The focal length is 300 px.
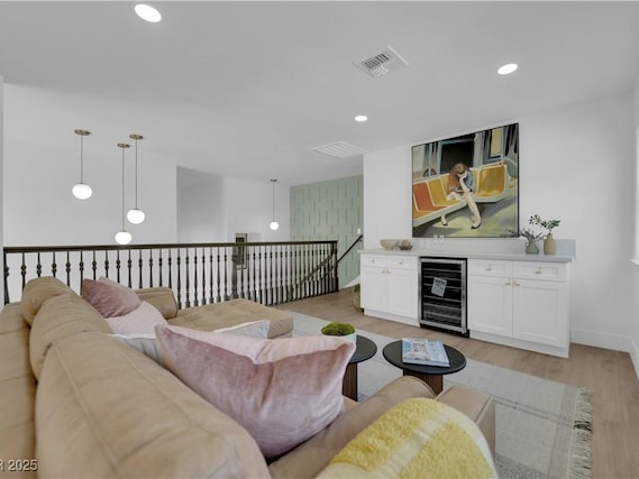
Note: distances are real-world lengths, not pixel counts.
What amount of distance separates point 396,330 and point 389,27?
2.98 meters

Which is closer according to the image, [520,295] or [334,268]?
[520,295]

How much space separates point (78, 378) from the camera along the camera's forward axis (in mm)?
634

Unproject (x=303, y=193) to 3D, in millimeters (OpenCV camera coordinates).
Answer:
(-377, -1185, 7681)

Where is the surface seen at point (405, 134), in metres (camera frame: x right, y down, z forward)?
(1.14, -1.38, 3.83)

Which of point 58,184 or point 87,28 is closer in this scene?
point 87,28

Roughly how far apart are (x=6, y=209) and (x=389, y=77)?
5218 millimetres

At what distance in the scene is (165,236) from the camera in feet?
18.1

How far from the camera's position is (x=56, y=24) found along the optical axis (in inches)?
78.4

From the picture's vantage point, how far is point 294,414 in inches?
28.6

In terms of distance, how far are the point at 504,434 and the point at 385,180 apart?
351 cm

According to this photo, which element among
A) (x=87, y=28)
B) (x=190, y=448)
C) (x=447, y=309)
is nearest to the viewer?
(x=190, y=448)

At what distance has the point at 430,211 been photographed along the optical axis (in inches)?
156

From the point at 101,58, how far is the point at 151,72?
0.32 meters

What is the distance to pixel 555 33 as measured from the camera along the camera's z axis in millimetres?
1914

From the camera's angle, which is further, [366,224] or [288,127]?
[366,224]

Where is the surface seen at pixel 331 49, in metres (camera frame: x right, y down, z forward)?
(0.10, -1.37, 2.15)

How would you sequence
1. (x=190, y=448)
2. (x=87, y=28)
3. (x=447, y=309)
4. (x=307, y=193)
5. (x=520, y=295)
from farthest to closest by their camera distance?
(x=307, y=193)
(x=447, y=309)
(x=520, y=295)
(x=87, y=28)
(x=190, y=448)

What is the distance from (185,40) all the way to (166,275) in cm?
505

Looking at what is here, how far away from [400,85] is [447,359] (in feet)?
7.52

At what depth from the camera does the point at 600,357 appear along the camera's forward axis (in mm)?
2574

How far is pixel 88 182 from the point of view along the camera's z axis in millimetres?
4794

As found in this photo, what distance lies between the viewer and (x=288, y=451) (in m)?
0.75
